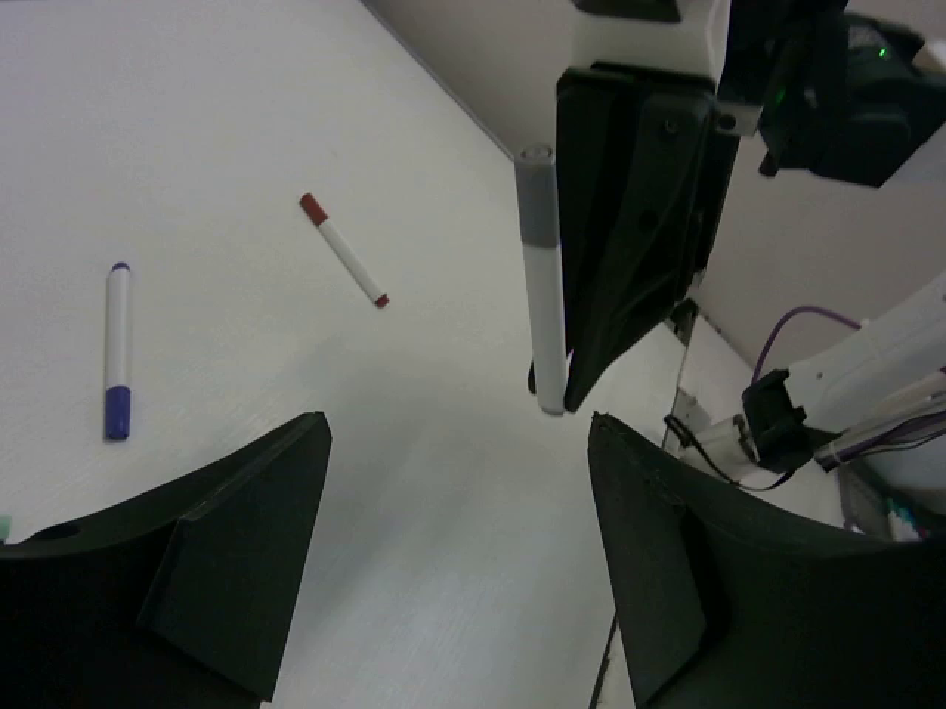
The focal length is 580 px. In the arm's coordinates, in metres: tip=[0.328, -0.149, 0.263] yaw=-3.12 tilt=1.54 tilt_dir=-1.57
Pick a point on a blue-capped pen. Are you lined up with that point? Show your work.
Blue-capped pen: pixel (116, 350)
Spot straight below the gripper: (220, 632)
Error right in the image ≈ -0.104 m
Error up in the image ≈ 0.148 m
Image right, in the arm's axes = (cos(yaw), sin(yaw)) = (cos(-3.12), sin(-3.12)) = (-1.000, -0.022)
Image up, in the arm's axes = (-sin(yaw), cos(yaw)) = (0.022, -1.000)
Move = error right × image right + error up × image up = -0.104 × (-1.000, -0.022) + 0.148 × (0.022, -1.000) = (0.107, -0.146) m
New position = tip + move = (0.328, -0.149) + (0.107, -0.146) = (0.435, -0.295) m
Distance to move = √(0.107² + (-0.146)²) = 0.181 m
Lined up (within 0.02 m)? 0.181 ≥ 0.02, so no
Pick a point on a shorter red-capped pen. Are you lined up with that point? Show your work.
Shorter red-capped pen: pixel (345, 248)
Spot straight below the gripper: (220, 632)
Error right in the image ≈ 0.025 m
Error up in the image ≈ 0.317 m
Image right, in the arm's axes = (cos(yaw), sin(yaw)) = (cos(-3.12), sin(-3.12)) = (-1.000, -0.022)
Image up, in the arm's axes = (-sin(yaw), cos(yaw)) = (0.022, -1.000)
Move = error right × image right + error up × image up = 0.025 × (-1.000, -0.022) + 0.317 × (0.022, -1.000) = (-0.018, -0.318) m
New position = tip + move = (0.328, -0.149) + (-0.018, -0.318) = (0.310, -0.467) m
Distance to move = √((-0.018)² + (-0.318)²) = 0.319 m
Lined up (within 0.02 m)? 0.319 ≥ 0.02, so no
